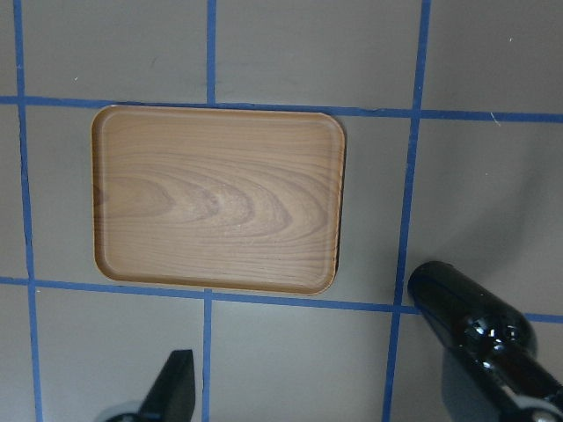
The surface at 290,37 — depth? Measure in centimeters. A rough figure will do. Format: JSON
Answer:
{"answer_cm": 47}
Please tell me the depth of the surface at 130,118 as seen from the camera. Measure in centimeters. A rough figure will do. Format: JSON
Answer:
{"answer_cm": 50}
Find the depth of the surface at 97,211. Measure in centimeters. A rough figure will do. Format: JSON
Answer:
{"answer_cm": 52}
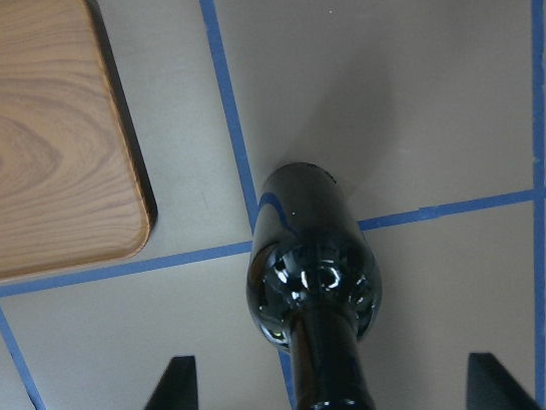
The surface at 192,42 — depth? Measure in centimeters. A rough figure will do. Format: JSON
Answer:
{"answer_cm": 35}
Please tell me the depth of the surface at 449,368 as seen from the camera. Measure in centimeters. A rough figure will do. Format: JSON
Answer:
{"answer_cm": 44}
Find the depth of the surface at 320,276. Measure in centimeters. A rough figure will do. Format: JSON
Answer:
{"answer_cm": 22}
